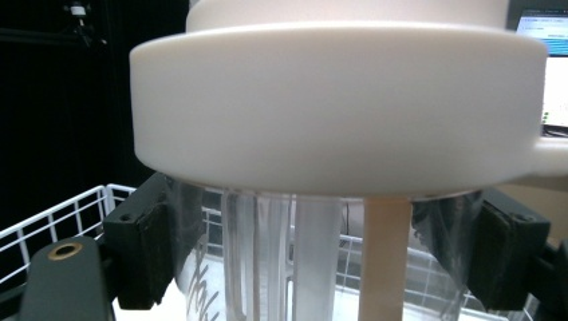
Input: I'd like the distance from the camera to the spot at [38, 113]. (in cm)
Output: 101.2 centimetres
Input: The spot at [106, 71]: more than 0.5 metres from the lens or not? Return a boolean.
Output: true
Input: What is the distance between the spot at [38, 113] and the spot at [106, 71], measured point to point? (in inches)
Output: 11.2 inches
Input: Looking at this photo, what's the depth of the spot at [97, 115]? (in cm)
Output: 121.2 centimetres
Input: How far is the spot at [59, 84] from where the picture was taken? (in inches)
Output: 42.1 inches
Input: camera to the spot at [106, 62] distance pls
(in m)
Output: 1.146 metres
